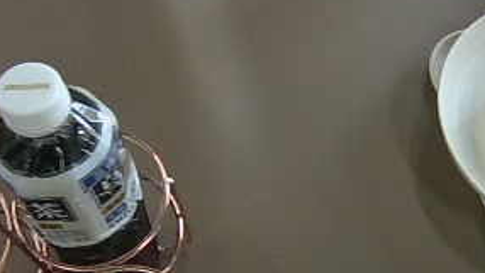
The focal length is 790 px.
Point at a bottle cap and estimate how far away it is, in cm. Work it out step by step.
Position in the image: (31, 90)
Opposite edges: (21, 65), (44, 135)
Size in the image = √((44 - 21)² + (135 - 65)²) = 74 px
Actual size ≈ 3.2 cm
Depth = focal length · actual size / size in the image = 790 · 3.2 / 74 = 34.2 cm
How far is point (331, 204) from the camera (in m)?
0.566
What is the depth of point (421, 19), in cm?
63.1
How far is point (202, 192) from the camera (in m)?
0.567
